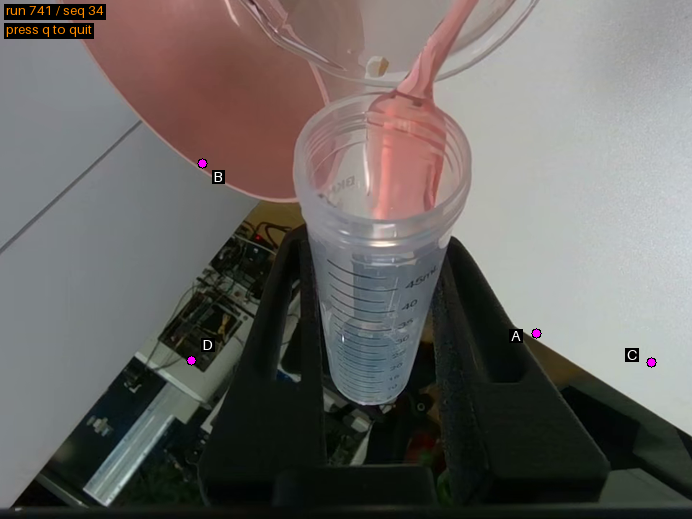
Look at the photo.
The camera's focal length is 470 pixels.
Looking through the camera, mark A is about 37.1cm away.
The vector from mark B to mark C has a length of 32.0cm.
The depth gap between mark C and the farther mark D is 209.7cm.
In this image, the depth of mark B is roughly 26.5cm.
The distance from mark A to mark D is 230.8cm.
